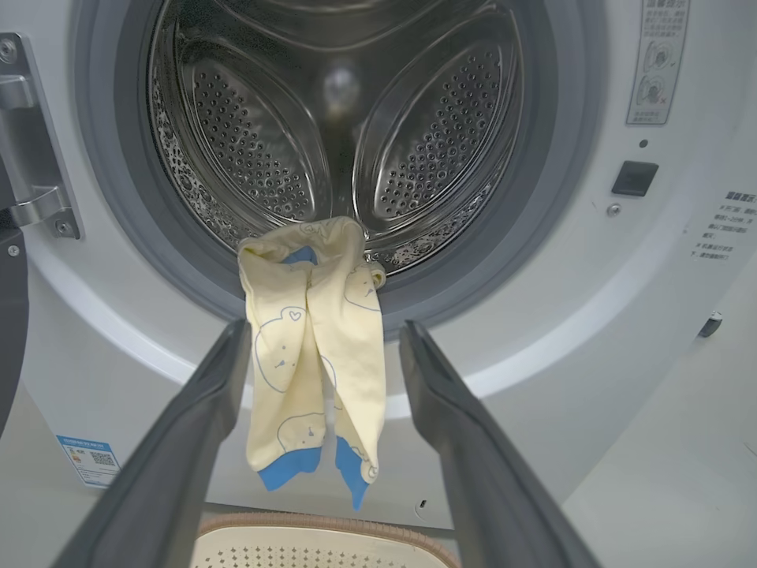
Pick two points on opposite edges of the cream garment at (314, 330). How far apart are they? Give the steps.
True size ≈ 22.2 cm
Edge pixels: (310, 223), (319, 458)
Apparent size = √((319 - 310)² + (458 - 223)²) = 235 px
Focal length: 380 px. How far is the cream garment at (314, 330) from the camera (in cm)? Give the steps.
Distance from the camera = focal length × true size / apparent size = 380 × 22.2 / 235 = 35.9 cm
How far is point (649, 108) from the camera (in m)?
0.222
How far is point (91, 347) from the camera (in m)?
0.334
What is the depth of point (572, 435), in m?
0.354
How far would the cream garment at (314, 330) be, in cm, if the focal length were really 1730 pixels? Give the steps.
Distance from the camera = focal length × true size / apparent size = 1730 × 22.2 / 235 = 163.4 cm
